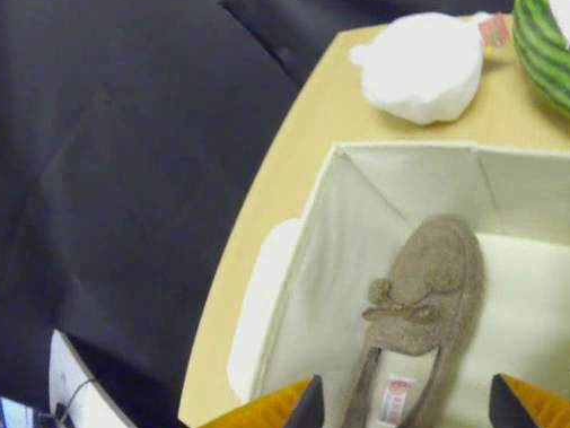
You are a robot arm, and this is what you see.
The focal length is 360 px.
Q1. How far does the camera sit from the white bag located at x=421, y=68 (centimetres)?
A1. 33 cm

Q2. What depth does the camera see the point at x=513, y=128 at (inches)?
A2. 13 in

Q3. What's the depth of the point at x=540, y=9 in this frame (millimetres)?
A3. 239 mm

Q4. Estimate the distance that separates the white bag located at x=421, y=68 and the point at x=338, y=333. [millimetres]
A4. 303 mm

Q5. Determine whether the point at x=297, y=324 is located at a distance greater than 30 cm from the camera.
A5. No

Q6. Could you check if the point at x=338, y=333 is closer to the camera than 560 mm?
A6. Yes

